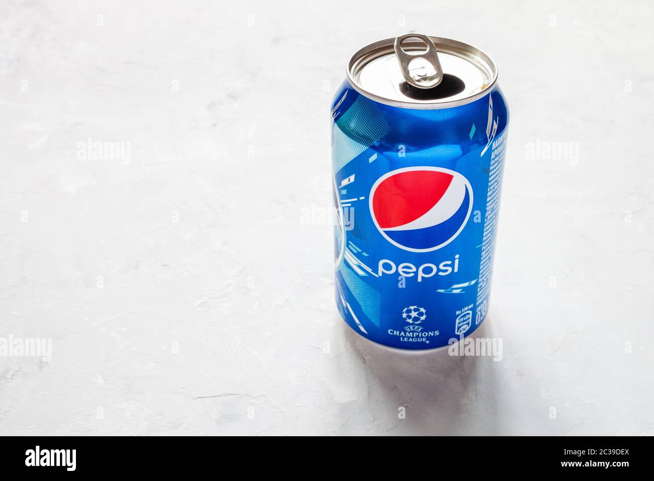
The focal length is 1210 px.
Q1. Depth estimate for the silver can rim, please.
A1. 45.6 cm from the camera.

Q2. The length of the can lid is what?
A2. Best guess, 5.5 cm.

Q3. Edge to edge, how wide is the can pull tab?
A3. Around 1.4 cm, I'd say.

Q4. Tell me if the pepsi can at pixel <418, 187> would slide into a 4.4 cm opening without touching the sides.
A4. No

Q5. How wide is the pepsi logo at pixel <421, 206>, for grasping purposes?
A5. Somewhere near 3.7 cm.

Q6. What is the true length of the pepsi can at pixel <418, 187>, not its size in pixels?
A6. Best guess, 11.5 cm.

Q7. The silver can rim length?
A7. Around 5.6 cm, longest side.

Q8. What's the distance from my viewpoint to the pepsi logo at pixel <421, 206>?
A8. Somewhere near 44.0 cm.

